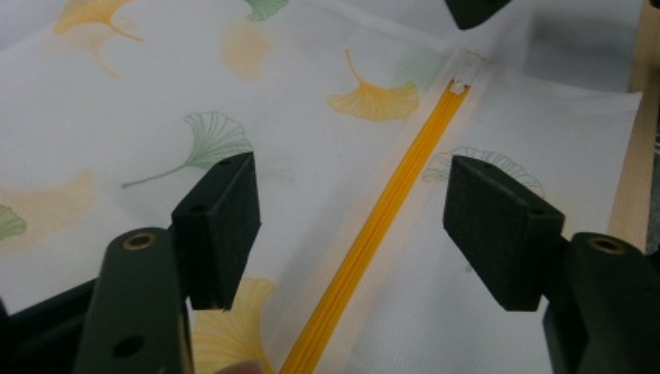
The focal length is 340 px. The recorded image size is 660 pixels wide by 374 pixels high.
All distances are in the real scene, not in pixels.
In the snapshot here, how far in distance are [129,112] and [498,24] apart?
246mm

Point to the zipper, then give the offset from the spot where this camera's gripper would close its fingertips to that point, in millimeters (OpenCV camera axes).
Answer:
(389, 211), offset (23, 16, 48)

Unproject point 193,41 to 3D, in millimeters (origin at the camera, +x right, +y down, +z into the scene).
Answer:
(-85, -91, 208)

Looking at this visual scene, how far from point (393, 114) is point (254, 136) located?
0.07 meters

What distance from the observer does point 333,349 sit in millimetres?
124

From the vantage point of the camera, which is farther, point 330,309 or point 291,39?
point 291,39

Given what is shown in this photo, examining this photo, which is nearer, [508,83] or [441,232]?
[441,232]

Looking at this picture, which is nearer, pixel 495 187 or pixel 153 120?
pixel 495 187

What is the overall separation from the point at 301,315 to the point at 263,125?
0.10 metres

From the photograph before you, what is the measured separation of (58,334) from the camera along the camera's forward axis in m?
0.06

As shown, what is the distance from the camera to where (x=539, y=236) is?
76 mm

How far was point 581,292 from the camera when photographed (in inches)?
2.43

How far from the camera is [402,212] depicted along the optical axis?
0.510 ft

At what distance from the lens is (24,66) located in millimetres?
191

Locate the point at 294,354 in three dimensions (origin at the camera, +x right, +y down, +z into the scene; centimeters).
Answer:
(-1.3, 6.1, 12.3)

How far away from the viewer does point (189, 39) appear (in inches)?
8.25

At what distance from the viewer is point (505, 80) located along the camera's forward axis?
0.676 feet

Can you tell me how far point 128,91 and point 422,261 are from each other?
7.04 inches
